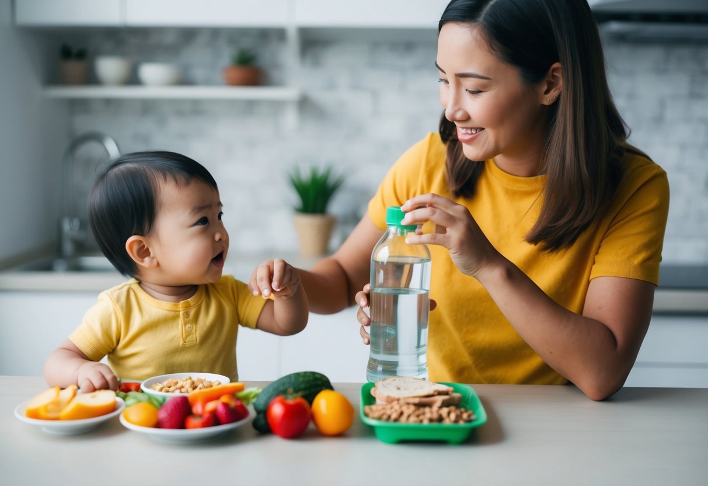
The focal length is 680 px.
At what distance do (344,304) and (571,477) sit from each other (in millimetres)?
813

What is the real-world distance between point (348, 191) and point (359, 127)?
27cm

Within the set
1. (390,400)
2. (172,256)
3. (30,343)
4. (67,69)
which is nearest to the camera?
(390,400)

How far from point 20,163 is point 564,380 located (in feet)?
6.89

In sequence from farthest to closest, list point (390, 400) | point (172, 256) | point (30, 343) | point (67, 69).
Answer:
point (67, 69) → point (30, 343) → point (172, 256) → point (390, 400)

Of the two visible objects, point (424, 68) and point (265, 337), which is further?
point (424, 68)

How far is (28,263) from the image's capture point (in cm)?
255

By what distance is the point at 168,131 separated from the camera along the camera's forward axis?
2844 millimetres

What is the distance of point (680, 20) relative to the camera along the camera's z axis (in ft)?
8.00

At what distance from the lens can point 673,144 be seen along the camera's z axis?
9.05ft

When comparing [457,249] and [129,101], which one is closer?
[457,249]

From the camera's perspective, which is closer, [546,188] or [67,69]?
[546,188]

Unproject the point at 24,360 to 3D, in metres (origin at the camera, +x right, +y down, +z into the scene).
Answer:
(-1.11, 0.40, 2.30)

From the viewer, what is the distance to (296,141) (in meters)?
2.84

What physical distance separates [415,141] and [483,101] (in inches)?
64.1

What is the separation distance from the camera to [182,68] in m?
2.80

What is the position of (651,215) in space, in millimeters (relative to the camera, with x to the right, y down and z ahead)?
(554, -51, 1267)

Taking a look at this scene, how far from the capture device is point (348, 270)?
1.58 m

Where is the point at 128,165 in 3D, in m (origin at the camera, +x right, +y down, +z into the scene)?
(-0.41, -0.14, 1.23)

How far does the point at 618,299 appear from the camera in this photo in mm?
1202

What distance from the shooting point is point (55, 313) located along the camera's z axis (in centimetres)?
228

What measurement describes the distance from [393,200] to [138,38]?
5.69 ft

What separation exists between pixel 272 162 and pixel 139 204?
1672mm
